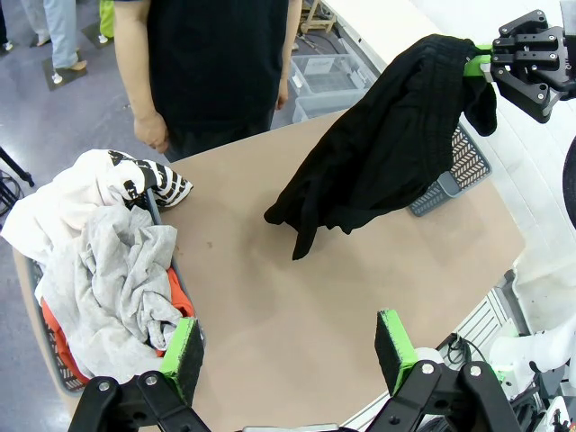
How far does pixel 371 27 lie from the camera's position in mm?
1049

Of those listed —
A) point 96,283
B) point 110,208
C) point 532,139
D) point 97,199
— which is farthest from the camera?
point 532,139

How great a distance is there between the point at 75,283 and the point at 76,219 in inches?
4.66

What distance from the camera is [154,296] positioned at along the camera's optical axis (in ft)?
1.19

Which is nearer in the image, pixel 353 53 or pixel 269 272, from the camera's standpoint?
pixel 269 272

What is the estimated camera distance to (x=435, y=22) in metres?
1.69

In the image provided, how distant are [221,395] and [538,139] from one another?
1929mm

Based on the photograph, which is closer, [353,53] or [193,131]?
[193,131]

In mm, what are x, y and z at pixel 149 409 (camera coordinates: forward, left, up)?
(81, 42, -59)

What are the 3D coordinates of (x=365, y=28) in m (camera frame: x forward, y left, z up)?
(1.035, -0.290, 0.692)

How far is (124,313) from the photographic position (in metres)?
0.35

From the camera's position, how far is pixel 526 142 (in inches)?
58.56

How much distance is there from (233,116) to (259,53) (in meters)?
0.19

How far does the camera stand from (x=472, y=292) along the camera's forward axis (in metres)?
0.68

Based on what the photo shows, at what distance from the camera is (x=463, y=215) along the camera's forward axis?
2.530 feet

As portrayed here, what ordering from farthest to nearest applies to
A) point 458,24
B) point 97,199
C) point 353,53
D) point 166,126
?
point 353,53 > point 458,24 > point 166,126 > point 97,199

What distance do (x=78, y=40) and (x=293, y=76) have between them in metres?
1.63

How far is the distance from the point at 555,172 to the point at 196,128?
6.011ft

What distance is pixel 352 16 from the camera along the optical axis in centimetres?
105.0

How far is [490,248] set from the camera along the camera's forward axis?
29.69 inches

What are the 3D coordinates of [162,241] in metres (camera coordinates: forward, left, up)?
(0.390, 0.157, -0.032)

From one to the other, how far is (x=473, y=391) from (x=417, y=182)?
10.74 inches
